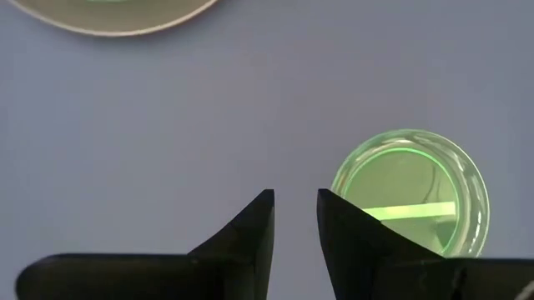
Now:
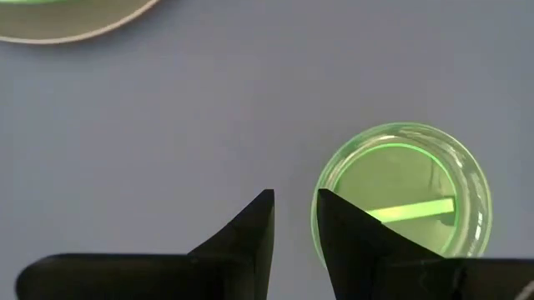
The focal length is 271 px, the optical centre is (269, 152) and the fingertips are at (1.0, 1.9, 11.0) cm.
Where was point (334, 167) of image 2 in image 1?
[346, 169]
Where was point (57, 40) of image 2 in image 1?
[123, 33]
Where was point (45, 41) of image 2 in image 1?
[109, 33]
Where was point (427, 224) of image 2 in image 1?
[428, 223]
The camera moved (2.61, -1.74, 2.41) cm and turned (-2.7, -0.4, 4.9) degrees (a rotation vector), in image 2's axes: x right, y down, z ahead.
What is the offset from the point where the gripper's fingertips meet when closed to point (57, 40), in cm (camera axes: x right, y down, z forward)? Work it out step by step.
Same point in image 1: (123, 33)
Lens distortion: small
Corrected for the turn = (123, 33) rotated by (2.7, 0.4, -4.9) degrees = (112, 31)
Disparity in x = 112 - 57 = 55 px
Pixels from centre = 112 - 269 = -157 px
Depth = (focal length × move right - pixels from centre × move ahead) / disparity = (271 × 2.61 - (-157) × 2.41) / 55 = (707.31 - (-378.37)) / 55 = 1085.68 / 55 = 19.7 cm
Right of the camera ≈ -15.6 cm
Down from the camera ≈ -8.2 cm
From the fingertips = (right, down, depth) - fingertips = (-15.6, -8.2, 19.7) - (1.0, 1.9, 11.0) = (-16.6, -10.1, 8.7) cm
Between the fingers? no
